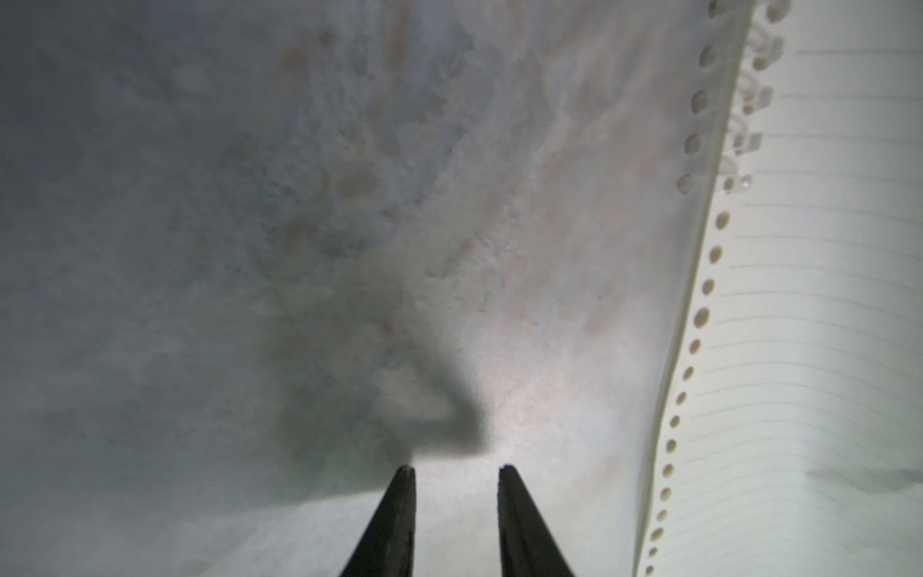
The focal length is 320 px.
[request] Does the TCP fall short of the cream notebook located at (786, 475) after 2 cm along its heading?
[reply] yes
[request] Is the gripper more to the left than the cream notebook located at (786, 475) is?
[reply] yes
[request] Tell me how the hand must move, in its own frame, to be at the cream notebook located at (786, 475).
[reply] right 16.0 cm, down 5.7 cm, forward 3.9 cm
